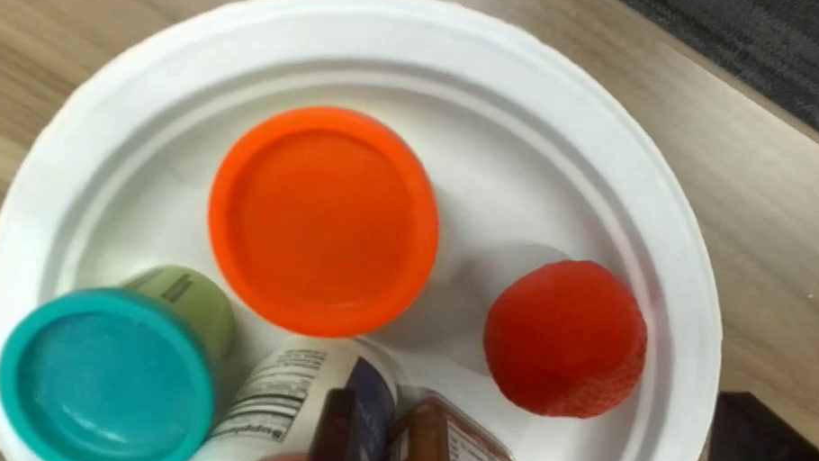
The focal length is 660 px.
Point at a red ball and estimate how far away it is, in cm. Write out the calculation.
Location: (565, 339)
Endpoints: (483, 339), (647, 339)
Apparent size = 647 - 483 = 164 px
Actual size ≈ 4.4 cm
Distance = focal length × actual size / apparent size = 660 × 4.4 / 164 = 17.7 cm
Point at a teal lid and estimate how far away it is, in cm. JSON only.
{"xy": [107, 384], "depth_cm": 16.1}
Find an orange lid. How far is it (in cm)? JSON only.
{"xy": [324, 221], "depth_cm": 14.2}
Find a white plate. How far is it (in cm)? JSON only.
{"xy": [684, 292], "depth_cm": 18.6}
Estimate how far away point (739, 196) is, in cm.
19.6
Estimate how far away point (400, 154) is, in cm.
13.6
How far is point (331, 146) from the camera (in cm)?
13.6
